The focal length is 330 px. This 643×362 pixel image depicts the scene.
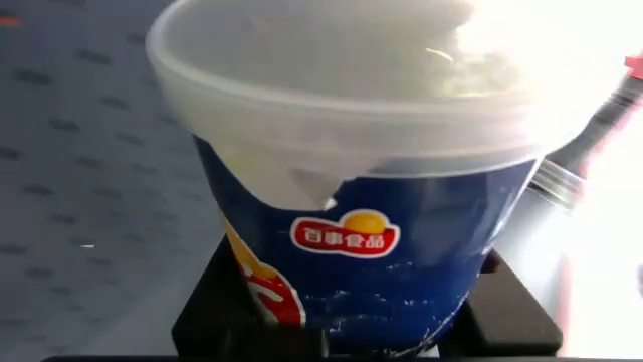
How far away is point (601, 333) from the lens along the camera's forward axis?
286 mm

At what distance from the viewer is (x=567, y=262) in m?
0.325

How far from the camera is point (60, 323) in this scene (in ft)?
0.743

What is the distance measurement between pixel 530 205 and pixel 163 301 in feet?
1.280

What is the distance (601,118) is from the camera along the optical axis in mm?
312

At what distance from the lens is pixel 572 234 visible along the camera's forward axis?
1.152 feet

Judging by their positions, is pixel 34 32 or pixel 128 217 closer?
pixel 34 32

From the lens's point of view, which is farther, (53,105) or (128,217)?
(128,217)

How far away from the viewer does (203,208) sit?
0.296m

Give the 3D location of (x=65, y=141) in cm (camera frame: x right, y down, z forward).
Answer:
(-13.9, -2.6, 17.7)

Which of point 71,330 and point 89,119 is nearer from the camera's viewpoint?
point 89,119

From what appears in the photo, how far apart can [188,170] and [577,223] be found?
1.330 feet

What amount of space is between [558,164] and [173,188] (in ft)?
1.267

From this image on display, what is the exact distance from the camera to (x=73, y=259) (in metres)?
0.214

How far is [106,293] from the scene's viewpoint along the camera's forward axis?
247 millimetres

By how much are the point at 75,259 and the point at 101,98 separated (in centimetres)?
11.1

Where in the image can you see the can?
(372,231)

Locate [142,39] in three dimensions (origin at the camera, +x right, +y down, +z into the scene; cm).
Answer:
(-10.2, -8.4, 18.4)
